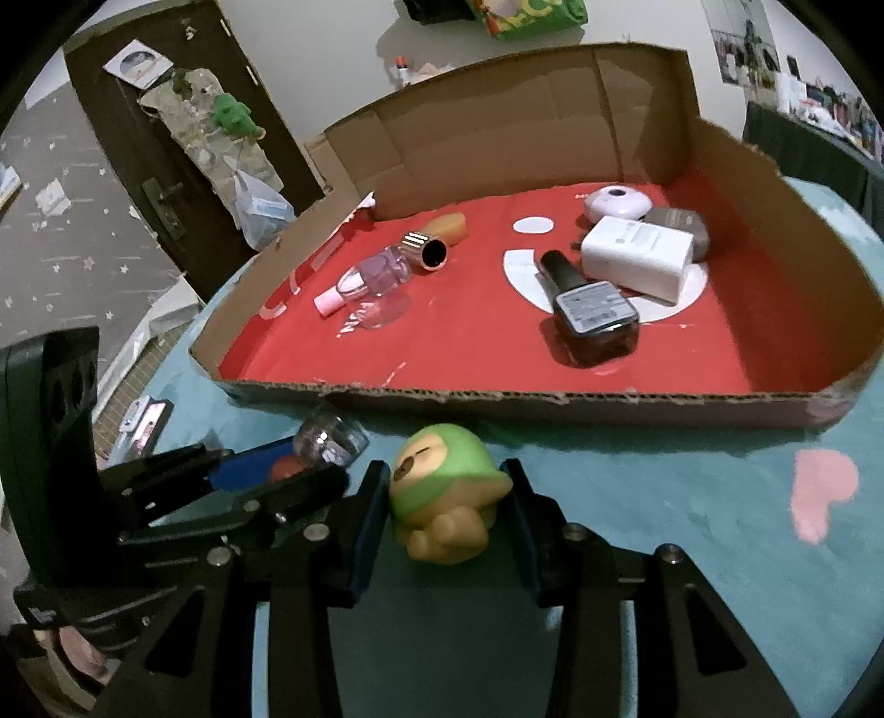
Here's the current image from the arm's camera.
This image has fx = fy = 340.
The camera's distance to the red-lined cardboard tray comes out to 24.8 centimetres.
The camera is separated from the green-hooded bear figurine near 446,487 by 9.1 centimetres.
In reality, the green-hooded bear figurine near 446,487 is 3.5 centimetres wide.
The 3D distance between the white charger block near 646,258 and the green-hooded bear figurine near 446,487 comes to 14.4 centimetres.
